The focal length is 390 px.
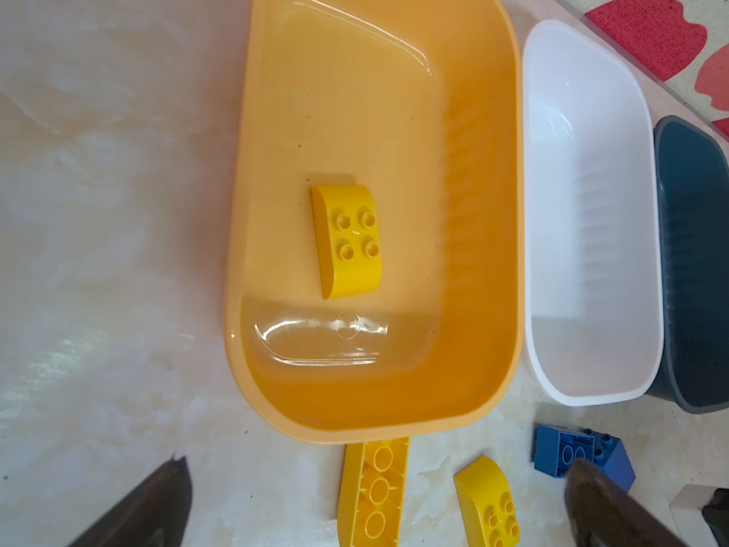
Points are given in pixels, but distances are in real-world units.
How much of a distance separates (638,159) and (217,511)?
0.383 meters

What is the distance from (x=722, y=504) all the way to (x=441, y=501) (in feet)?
0.580

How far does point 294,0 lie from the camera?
0.751 feet

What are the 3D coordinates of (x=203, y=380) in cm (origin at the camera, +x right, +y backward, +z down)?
(-8.1, -20.3, 5.0)

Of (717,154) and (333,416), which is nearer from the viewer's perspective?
(333,416)

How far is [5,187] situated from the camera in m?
0.170

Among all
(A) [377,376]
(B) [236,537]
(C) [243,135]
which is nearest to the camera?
(C) [243,135]

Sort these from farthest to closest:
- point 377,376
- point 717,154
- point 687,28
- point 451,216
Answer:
point 687,28, point 717,154, point 451,216, point 377,376

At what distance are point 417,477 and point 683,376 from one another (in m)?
0.332

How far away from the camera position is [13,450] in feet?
0.550

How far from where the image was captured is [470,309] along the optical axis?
0.250 meters

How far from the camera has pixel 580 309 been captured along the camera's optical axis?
34.7 centimetres

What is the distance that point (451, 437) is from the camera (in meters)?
0.277

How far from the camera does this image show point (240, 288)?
14.9 cm

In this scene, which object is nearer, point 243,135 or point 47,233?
point 243,135

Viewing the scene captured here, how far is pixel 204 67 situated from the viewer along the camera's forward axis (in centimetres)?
21.1

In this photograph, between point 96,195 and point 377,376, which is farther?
point 377,376

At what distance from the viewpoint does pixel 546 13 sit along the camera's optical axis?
1.188ft

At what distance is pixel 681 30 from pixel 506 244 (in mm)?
439

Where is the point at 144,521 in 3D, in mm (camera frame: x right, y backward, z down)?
(-43, -81, 46)

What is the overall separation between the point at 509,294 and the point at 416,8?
7.05 inches

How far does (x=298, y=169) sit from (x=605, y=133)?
0.282 meters

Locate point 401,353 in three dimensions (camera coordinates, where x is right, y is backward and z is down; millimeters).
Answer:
(25, -255, 48)
